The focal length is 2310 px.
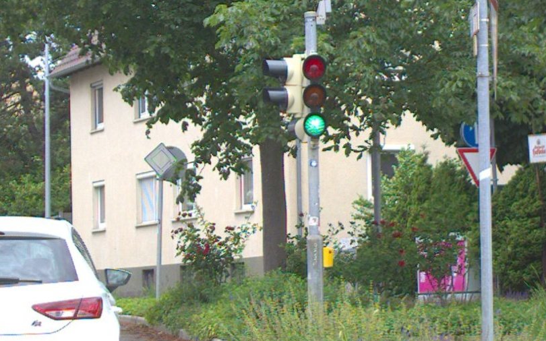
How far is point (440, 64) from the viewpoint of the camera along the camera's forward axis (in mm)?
27831

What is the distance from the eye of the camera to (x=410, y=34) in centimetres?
2749

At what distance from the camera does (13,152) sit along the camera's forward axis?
77.6 meters

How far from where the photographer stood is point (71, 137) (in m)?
75.1

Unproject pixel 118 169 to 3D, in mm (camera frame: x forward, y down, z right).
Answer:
(65841, -38, -4389)

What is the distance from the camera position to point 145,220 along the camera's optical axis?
208ft

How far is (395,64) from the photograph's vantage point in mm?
27743

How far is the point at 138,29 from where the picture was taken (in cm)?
2977

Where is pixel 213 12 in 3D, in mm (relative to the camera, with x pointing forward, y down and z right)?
(29667, -2012, -762)

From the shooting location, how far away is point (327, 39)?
84.5 feet

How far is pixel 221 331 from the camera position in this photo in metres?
26.1

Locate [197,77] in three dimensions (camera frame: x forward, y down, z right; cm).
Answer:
(3492, -139, -115)
